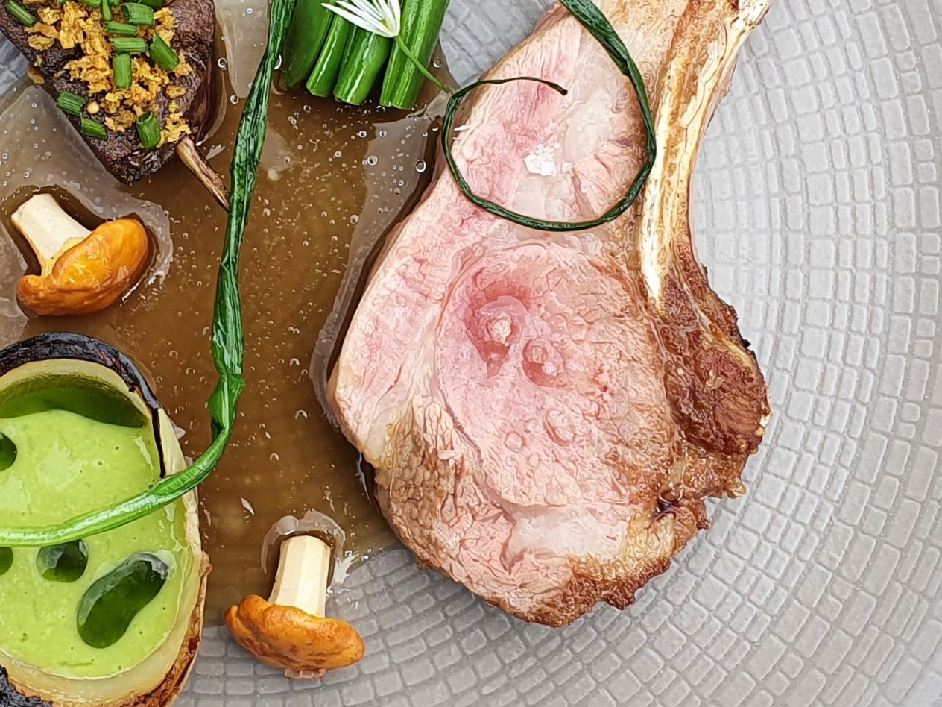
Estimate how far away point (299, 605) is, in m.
0.316
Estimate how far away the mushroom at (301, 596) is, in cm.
32.5
